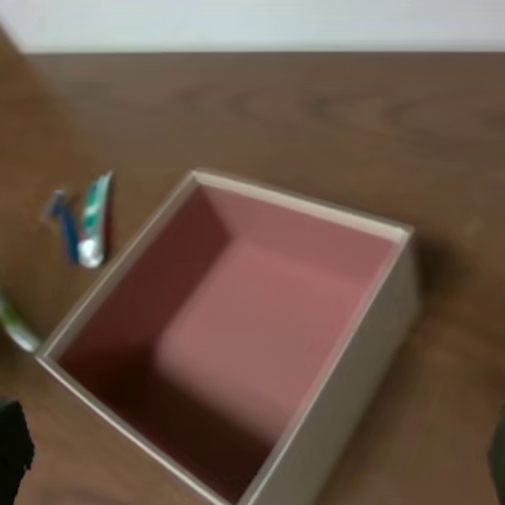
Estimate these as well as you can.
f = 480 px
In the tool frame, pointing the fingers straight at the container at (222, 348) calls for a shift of 3 cm left and 16 cm down.
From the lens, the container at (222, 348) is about 40 cm away.
